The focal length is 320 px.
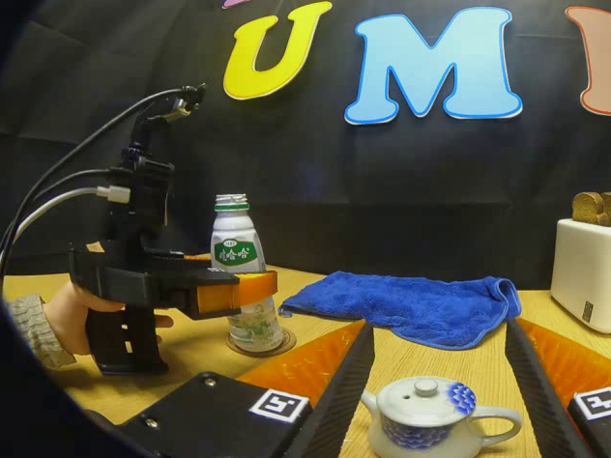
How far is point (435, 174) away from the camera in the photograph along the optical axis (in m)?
0.561

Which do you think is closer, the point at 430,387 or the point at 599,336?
the point at 430,387

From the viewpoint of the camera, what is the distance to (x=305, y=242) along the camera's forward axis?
0.731 metres

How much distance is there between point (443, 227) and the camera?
571 millimetres

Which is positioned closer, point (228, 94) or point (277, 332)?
point (277, 332)

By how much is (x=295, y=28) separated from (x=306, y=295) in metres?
0.709

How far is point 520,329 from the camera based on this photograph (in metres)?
0.107

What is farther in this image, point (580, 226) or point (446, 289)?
point (446, 289)

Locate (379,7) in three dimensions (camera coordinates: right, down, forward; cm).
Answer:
(11.9, -61.8, 57.0)

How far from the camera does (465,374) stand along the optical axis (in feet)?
0.868

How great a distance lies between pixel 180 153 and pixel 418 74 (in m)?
0.665

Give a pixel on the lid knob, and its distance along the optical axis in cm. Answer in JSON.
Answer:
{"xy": [425, 387], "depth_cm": 15.3}

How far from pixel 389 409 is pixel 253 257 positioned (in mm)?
210

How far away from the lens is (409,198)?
1.950ft

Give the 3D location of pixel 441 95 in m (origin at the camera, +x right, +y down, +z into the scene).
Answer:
(0.259, -0.312, 0.528)

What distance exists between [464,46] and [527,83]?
0.169 m

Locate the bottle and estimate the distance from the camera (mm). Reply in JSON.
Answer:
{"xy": [235, 249], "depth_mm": 312}

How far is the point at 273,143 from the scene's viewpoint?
0.733 meters

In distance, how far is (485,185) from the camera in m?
0.516
